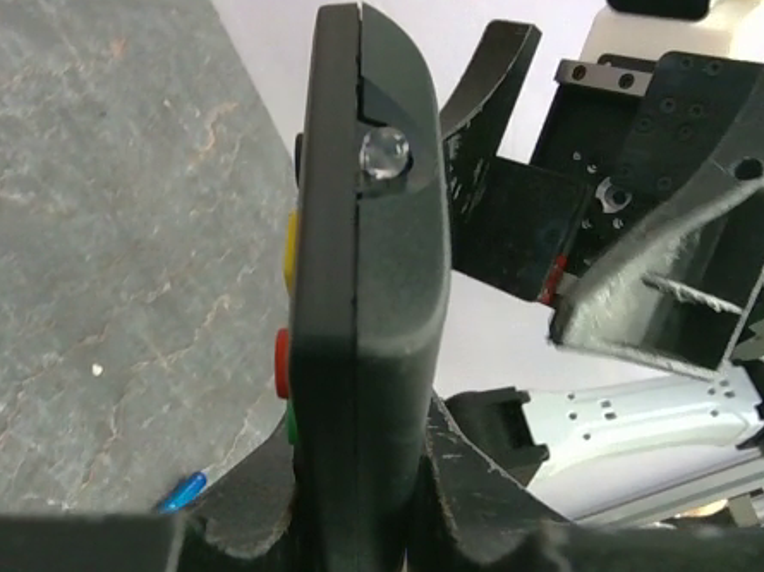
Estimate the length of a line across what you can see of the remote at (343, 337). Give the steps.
Actual size ≈ 1.2 cm
Endpoints: (292, 334), (438, 343)
Apparent size = sqrt((438 - 292)^2 + (343 - 334)^2) = 146 px
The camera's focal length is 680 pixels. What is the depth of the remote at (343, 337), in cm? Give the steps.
Depth = focal length * actual size / apparent size = 680 * 1.2 / 146 = 5.6 cm
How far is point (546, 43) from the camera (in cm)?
73.4
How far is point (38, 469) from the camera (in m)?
0.29
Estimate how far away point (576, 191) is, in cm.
25.2
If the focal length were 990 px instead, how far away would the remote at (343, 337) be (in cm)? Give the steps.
Depth = focal length * actual size / apparent size = 990 * 1.2 / 146 = 8.1 cm
